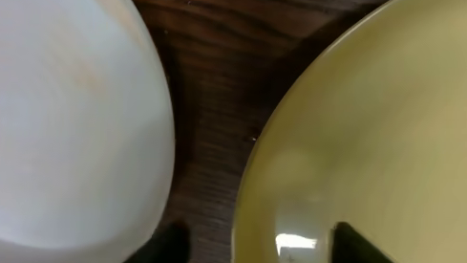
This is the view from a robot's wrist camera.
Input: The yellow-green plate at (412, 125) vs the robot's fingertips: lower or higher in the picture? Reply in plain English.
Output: The yellow-green plate at (412, 125) is higher in the picture.
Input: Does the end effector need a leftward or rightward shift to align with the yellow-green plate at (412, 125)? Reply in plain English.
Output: Relative to my fingers, the yellow-green plate at (412, 125) is on my right.
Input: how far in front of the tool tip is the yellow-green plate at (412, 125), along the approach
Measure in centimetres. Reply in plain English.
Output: The fingertips would come level with the yellow-green plate at (412, 125) after a forward move of 3.9 cm.
